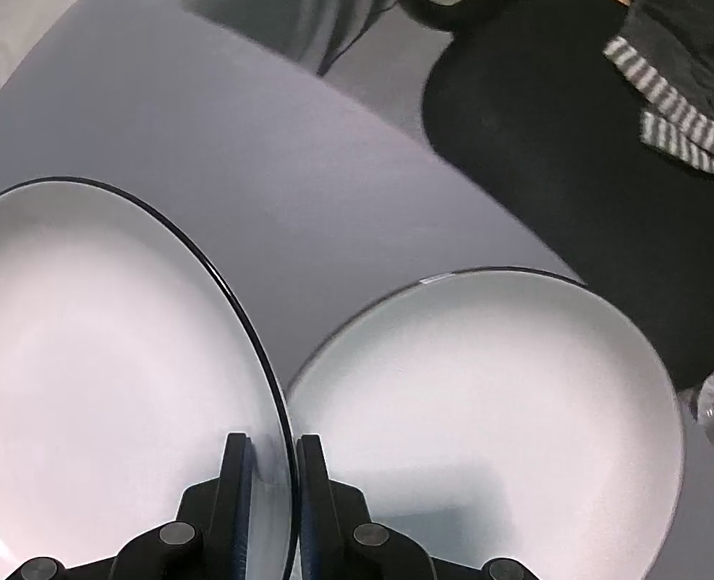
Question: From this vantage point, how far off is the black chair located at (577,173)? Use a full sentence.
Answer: In camera coordinates, the black chair located at (577,173) has a depth of 41.3 centimeters.

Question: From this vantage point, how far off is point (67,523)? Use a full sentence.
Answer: In camera coordinates, point (67,523) has a depth of 12.3 centimeters.

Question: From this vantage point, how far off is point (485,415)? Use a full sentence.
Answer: In camera coordinates, point (485,415) has a depth of 16.8 centimeters.

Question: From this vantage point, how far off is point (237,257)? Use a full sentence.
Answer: In camera coordinates, point (237,257) has a depth of 19.3 centimeters.

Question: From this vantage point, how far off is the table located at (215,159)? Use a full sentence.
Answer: In camera coordinates, the table located at (215,159) has a depth of 19.9 centimeters.

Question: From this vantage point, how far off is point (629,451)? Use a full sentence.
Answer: In camera coordinates, point (629,451) has a depth of 15.0 centimeters.

